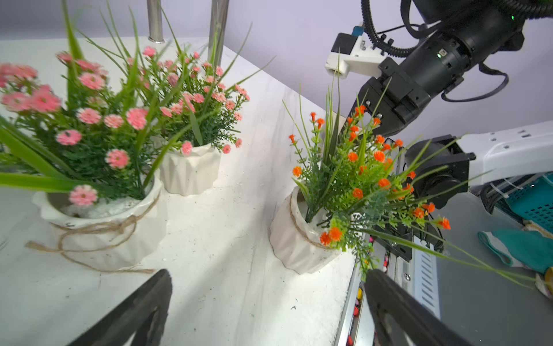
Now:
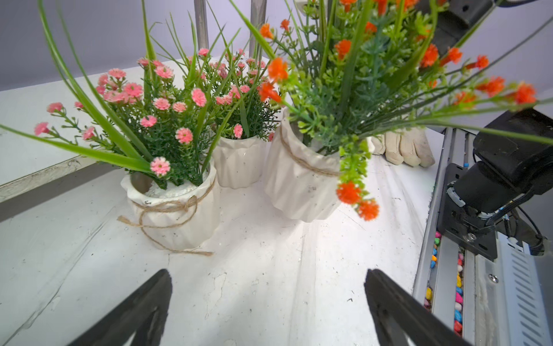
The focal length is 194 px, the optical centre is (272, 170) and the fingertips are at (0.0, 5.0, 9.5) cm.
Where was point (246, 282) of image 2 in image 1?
[192, 299]
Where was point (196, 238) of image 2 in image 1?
[135, 256]
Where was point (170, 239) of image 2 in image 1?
[102, 260]
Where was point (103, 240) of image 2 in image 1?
[8, 260]
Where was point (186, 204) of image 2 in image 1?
[122, 224]
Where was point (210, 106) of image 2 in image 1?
[155, 115]
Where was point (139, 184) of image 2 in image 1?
[58, 197]
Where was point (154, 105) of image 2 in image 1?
[78, 117]
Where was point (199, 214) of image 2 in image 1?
[138, 232]
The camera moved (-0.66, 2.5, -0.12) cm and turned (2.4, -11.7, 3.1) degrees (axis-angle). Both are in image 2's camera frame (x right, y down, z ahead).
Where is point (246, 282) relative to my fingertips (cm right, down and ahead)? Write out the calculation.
In image 1: (192, 299)
Lens distortion: small
Without the rotation = (192, 299) rotated by (-2.4, 11.7, -3.1) degrees = (241, 306)
Shift in y = 306 - 282 = 24 px
Pixels from centre = 306 - 170 = 136 px
Depth = (focal length × move down - pixels from centre × move ahead) / shift = (194 × 2.5 - 136 × (-0.12)) / 24 = (485 - (-16.32)) / 24 = 501.32 / 24 = 20.9 cm
Right of the camera ≈ -2.8 cm
Down from the camera ≈ 11.3 cm
From the fingertips = (right, down, depth) - fingertips = (-2.8, 11.3, 20.9) - (0.0, 5.0, 9.5) = (-2.8, 6.3, 11.4) cm
Would the fingertips close on that exact spot? no
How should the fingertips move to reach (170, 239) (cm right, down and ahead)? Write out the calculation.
In image 1: (102, 260)
Lens distortion: small
Without the rotation = (102, 260) rotated by (-2.4, 11.7, -3.1) degrees = (164, 264)
Shift in y = 264 - 239 = 25 px
Pixels from centre = 264 - 170 = 94 px
Depth = (focal length × move down - pixels from centre × move ahead) / shift = (194 × 2.5 - 94 × (-0.12)) / 25 = (485 - (-11.28)) / 25 = 496.28 / 25 = 19.9 cm
Right of the camera ≈ -10.4 cm
Down from the camera ≈ 6.6 cm
From the fingertips = (right, down, depth) - fingertips = (-10.4, 6.6, 19.9) - (0.0, 5.0, 9.5) = (-10.4, 1.6, 10.4) cm
Would the fingertips close on that exact spot? no
